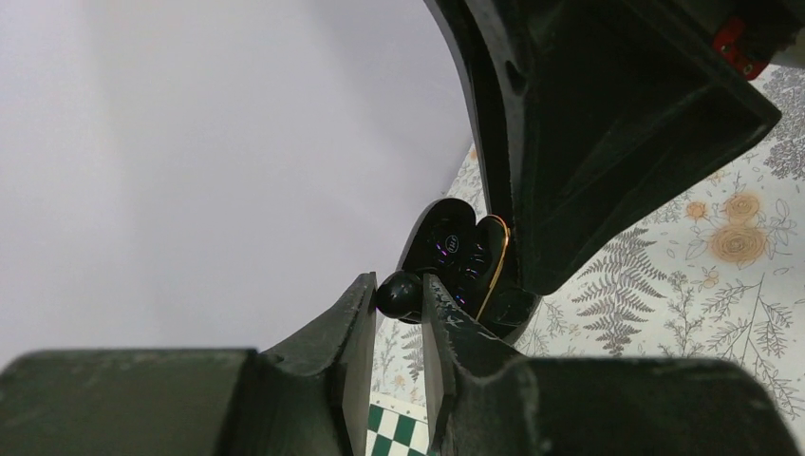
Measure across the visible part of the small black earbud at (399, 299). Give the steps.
True size ≈ 1.7 cm
Opposite edges: (399, 271), (399, 318)
Size in pixels = 318 - 271 = 47 px
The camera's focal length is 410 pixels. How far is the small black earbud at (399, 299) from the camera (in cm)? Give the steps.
Depth = focal length · true size / size in pixels = 410 · 1.7 / 47 = 14.8 cm
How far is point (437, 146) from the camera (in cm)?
77.2
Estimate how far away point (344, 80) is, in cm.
65.1
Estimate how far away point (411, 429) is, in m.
0.58
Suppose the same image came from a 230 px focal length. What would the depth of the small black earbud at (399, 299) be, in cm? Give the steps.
Depth = focal length · true size / size in pixels = 230 · 1.7 / 47 = 8.3 cm
